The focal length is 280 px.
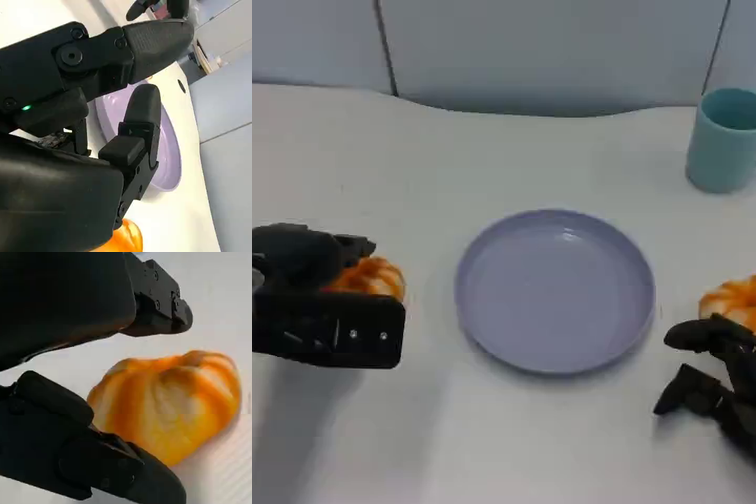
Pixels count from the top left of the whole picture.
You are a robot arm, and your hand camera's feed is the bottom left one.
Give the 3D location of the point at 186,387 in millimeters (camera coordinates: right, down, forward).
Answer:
(36, 6, 164)

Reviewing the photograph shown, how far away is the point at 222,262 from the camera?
0.332 metres

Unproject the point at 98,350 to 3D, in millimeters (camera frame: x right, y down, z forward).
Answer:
(-31, -32, 324)

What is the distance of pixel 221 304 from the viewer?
0.279 meters

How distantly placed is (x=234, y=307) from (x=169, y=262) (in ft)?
0.512

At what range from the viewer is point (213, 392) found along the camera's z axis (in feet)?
0.539

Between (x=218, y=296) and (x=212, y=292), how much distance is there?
11 millimetres

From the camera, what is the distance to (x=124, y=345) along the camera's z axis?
308mm

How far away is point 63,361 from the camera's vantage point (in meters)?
0.338

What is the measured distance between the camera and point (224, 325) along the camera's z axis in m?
0.255

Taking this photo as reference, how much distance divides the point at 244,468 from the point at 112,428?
82mm

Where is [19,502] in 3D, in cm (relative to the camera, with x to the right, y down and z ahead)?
(-8.2, 9.6, 21.0)

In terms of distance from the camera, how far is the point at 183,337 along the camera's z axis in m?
0.270

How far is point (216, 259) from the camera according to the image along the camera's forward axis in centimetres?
34.1

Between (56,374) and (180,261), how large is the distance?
223mm

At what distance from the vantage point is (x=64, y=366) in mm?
328

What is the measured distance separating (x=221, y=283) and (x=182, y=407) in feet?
0.660
